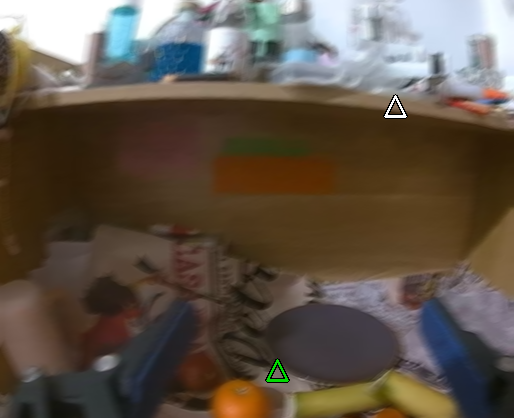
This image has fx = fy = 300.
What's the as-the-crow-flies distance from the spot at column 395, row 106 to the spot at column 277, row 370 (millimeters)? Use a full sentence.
Measured in 3D, the distance from the spot at column 395, row 106 to the spot at column 277, row 370 is 345 millimeters.

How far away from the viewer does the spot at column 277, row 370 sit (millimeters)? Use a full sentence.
The depth of the spot at column 277, row 370 is 350 millimeters.

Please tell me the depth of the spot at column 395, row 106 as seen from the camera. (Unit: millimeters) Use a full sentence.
The spot at column 395, row 106 lies at roughly 270 millimeters from the camera.

